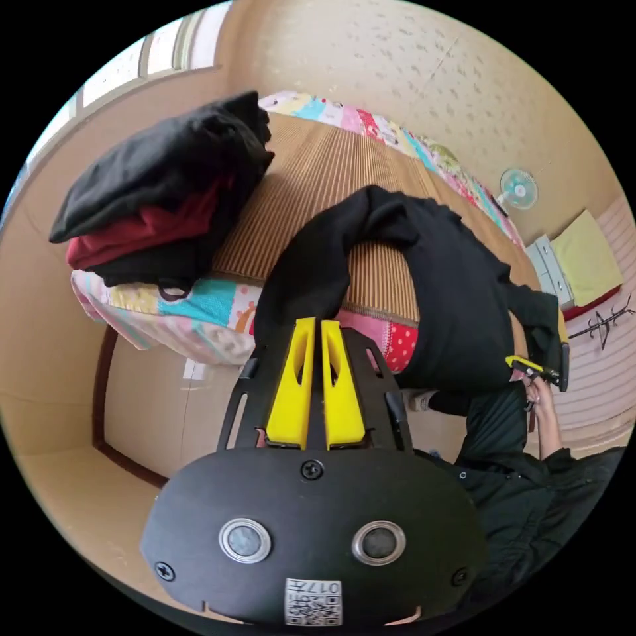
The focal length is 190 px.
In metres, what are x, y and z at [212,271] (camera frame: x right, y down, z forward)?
(-0.166, -0.081, 0.254)

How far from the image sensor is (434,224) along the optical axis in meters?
0.413

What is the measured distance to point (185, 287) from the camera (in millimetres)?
225

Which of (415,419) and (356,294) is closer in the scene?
(356,294)

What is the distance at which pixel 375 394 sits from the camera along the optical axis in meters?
0.076

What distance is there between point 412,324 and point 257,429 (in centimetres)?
33.0

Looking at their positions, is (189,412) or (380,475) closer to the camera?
(380,475)

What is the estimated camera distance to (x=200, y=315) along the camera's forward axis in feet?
0.773

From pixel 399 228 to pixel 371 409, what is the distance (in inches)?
15.67

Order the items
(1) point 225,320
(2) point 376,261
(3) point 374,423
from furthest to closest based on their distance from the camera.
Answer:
(2) point 376,261
(1) point 225,320
(3) point 374,423

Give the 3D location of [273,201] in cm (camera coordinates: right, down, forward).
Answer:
(-9.6, -24.9, 32.7)

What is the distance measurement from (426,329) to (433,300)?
0.066 m

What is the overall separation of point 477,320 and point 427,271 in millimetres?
199

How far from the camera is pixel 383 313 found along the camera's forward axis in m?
0.311

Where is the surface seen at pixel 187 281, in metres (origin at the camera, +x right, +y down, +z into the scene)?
(-0.189, -0.061, 0.224)

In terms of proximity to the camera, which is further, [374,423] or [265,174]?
[265,174]

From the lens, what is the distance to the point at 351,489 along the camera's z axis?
0.041m

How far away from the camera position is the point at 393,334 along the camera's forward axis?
312mm

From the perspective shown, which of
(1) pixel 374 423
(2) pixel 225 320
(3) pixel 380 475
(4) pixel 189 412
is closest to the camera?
(3) pixel 380 475

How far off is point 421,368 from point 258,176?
1.663ft

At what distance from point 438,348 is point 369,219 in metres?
0.286

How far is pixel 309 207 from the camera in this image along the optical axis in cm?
34.2

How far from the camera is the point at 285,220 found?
316 mm
